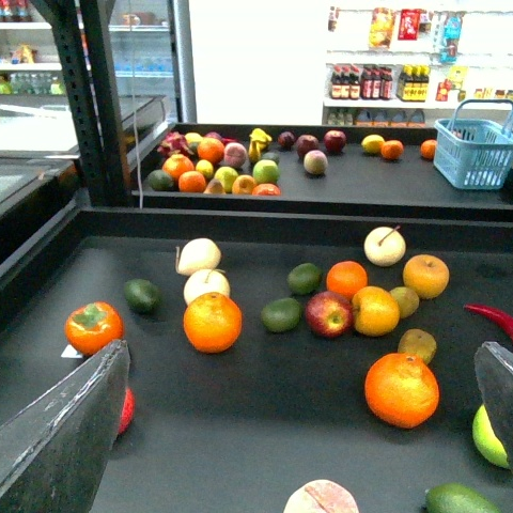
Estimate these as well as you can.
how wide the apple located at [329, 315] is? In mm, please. Maybe 83 millimetres.
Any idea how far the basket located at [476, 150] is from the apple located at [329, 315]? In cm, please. Approximately 105.7 centimetres.
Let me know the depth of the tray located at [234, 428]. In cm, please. About 59.9 centimetres from the camera.
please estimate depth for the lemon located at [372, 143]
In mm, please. Depth: 1826 millimetres.
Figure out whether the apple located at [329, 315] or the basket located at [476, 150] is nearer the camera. The apple is closest.
